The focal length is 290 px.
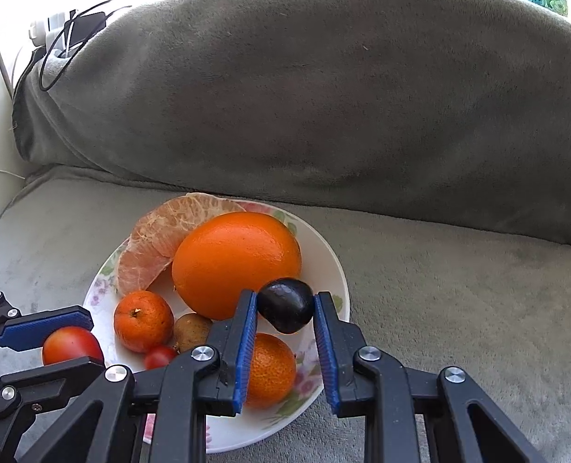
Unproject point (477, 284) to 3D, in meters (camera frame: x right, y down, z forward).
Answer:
(0.142, 0.040, 0.175)

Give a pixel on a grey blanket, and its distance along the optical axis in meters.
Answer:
(465, 305), 0.166 meters

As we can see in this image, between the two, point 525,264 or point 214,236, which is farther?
point 525,264

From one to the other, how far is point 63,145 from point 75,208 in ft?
0.378

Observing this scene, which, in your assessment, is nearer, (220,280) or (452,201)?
(220,280)

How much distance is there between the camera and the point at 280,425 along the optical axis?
0.108 meters

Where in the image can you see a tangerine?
(270, 367)

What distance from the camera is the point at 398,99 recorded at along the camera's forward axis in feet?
0.530

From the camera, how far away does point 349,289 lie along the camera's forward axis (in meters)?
0.190

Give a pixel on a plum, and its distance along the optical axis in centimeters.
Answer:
[285,310], 11.4 centimeters

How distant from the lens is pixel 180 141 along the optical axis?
0.780ft

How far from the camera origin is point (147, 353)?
151mm

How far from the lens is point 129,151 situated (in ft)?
0.878

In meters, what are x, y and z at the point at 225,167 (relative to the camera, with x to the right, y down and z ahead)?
(-0.055, -0.059, 0.253)

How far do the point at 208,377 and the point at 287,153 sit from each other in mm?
187

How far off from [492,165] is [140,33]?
0.284 metres

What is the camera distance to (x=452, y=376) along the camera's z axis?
0.063m

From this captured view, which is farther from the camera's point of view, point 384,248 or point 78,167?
point 78,167

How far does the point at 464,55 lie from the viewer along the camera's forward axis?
121 millimetres

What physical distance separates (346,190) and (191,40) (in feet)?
0.559
